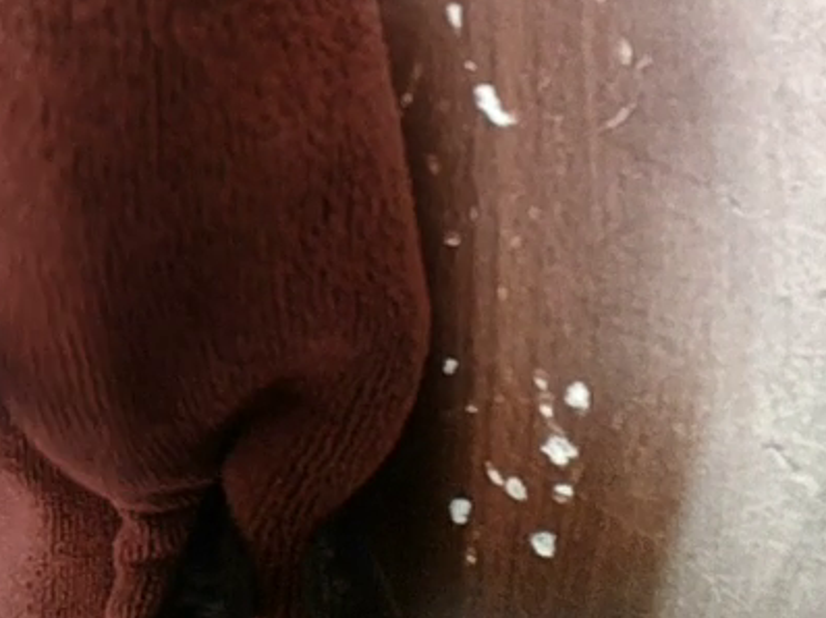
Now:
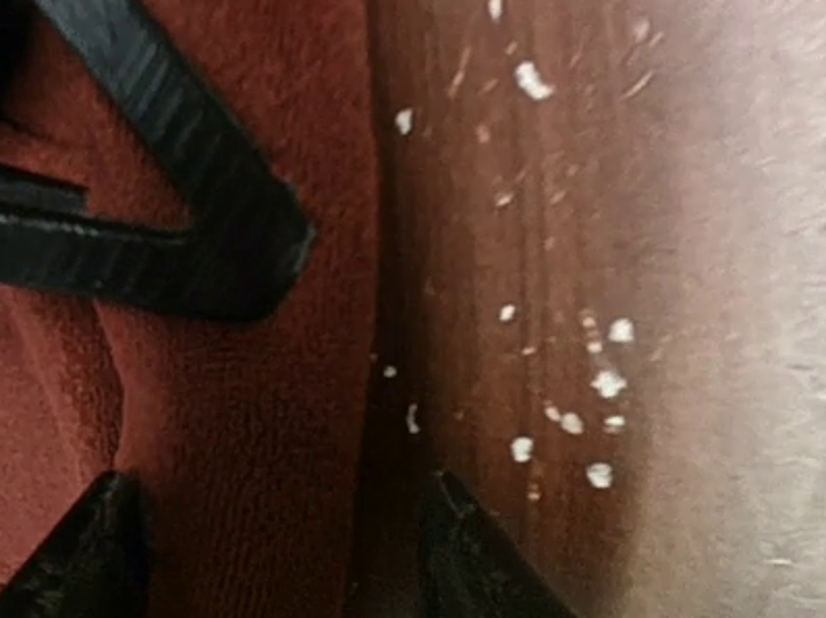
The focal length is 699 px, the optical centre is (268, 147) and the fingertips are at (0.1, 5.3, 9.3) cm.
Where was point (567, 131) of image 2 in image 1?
[530, 167]
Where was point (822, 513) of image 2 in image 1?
[782, 596]
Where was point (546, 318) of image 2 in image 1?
[494, 375]
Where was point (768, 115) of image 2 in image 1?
[766, 163]
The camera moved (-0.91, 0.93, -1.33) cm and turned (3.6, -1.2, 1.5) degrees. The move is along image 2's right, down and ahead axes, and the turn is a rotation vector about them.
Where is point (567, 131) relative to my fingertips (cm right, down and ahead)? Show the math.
In image 1: (530, 167)
Lens distortion: large, but it has little effect on this depth
Corrected for the turn = (530, 167) rotated by (-3.6, 1.2, -1.5) degrees = (549, 204)
Parallax in y = 204 − 131 = 73 px
Pixels from centre = 204 − 147 = 57 px
Depth = (focal length × move down − pixels from centre × move ahead) ÷ parallax = (699 × 0.93 − 57 × (-1.33)) ÷ 73 = (650.07 − (-75.81)) ÷ 73 = 725.88 ÷ 73 = 9.9 cm
Right of the camera ≈ 4.5 cm
Down from the camera ≈ -0.2 cm
From the fingertips = (right, down, depth) − fingertips = (4.5, -0.2, 9.9) − (0.1, 5.3, 9.3) = (4.4, -5.5, 0.6) cm
Would closing now pinch that exact spot? no
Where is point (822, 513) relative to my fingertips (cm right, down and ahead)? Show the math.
In image 1: (782, 596)
Lens distortion: too large to triangulate
Depth ≈ 7.3 cm
Right of the camera ≈ 8.5 cm
Down from the camera ≈ 5.6 cm
From the fingertips = (right, down, depth) − fingertips = (8.5, 5.6, 7.3) − (0.1, 5.3, 9.3) = (8.4, 0.3, -2.0) cm
Would closing now pinch that exact spot? no
